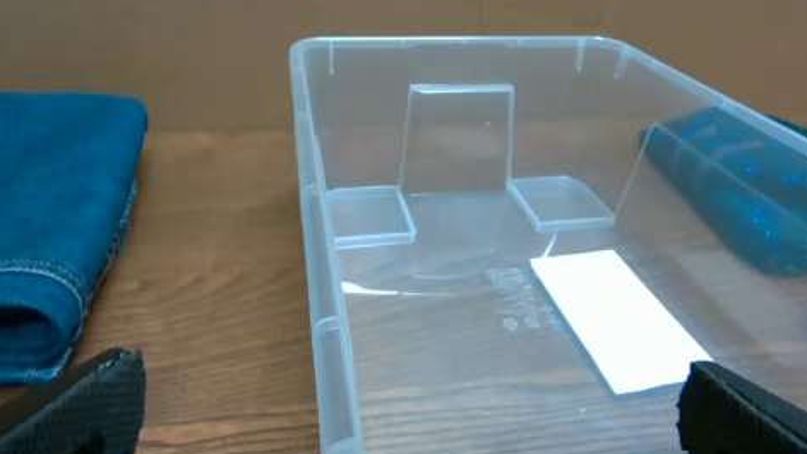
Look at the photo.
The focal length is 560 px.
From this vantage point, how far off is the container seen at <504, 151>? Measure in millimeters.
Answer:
487
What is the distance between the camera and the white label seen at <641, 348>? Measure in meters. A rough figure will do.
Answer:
0.34
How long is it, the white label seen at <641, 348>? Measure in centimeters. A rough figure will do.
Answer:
12
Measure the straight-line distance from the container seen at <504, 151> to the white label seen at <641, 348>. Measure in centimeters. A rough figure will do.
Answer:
20
